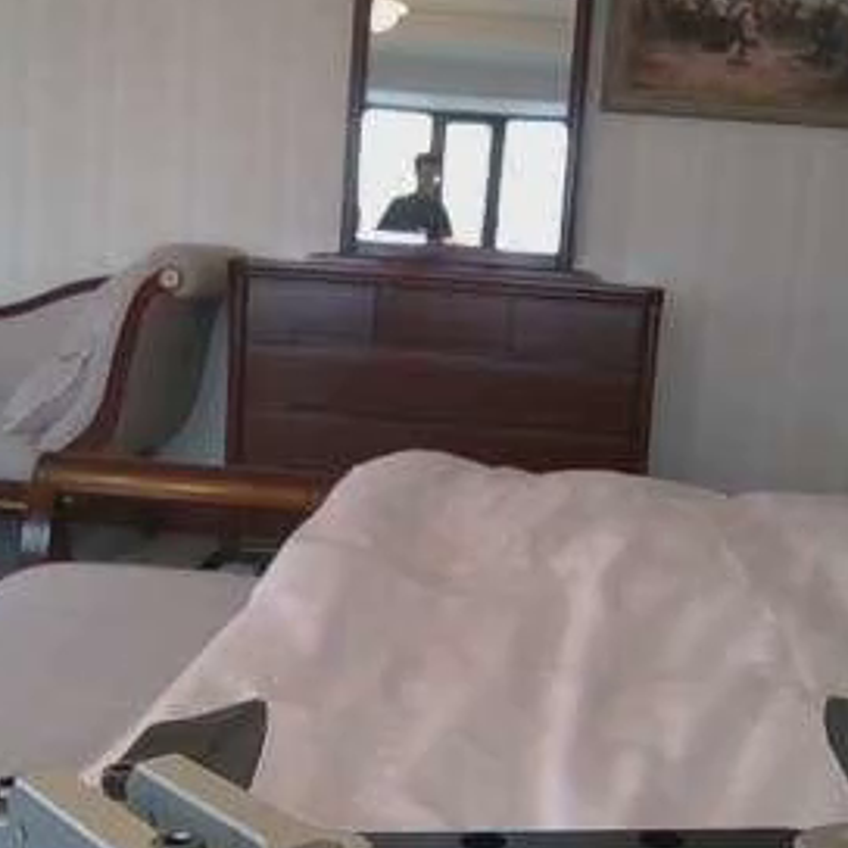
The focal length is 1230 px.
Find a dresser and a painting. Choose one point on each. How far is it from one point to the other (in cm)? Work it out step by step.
Dresser: at (363, 363), depth ≈ 331.4 cm
Painting: at (743, 7), depth ≈ 359.8 cm
Offset across the image ≈ 151.9 cm
Depth offset = 359.8 - 331.4 = 28.4 cm
Total distance = √(offset across the image² + depth offset²) = √(151.9² + 28.4²) = 154.5 cm
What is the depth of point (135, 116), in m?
3.701
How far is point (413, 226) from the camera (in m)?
3.693
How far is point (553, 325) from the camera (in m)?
3.281
